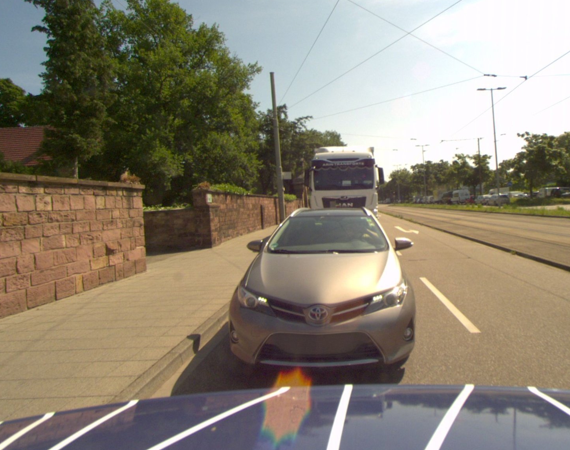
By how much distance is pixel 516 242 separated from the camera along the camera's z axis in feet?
35.6

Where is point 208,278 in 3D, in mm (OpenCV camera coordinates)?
(-1578, 1168, 8503)

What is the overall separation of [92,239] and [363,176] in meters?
9.84

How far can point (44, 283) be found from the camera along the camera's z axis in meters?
6.26

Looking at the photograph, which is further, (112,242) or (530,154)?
(530,154)

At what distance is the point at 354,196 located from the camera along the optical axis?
1242 cm

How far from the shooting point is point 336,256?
4.94m

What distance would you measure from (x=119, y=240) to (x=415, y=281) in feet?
19.8

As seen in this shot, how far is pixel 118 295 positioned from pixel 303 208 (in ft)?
100

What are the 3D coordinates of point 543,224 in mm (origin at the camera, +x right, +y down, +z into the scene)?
(12486, 16, 15248)

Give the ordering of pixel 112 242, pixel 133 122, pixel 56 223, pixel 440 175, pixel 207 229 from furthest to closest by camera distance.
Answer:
1. pixel 440 175
2. pixel 133 122
3. pixel 207 229
4. pixel 112 242
5. pixel 56 223

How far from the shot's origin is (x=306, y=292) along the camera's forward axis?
3268mm

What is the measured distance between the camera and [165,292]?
725cm

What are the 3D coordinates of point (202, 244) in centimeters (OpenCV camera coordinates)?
(-269, 63, 1326)

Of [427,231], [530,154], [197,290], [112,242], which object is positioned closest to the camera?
[197,290]

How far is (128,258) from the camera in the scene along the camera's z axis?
8.34 meters

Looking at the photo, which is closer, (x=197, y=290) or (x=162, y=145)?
(x=197, y=290)

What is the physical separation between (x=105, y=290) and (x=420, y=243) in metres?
10.1

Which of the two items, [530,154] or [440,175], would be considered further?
[440,175]

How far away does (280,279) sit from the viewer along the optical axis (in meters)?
3.64

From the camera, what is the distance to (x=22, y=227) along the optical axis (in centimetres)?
593

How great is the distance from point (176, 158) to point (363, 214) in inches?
665

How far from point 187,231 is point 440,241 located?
9.46 meters
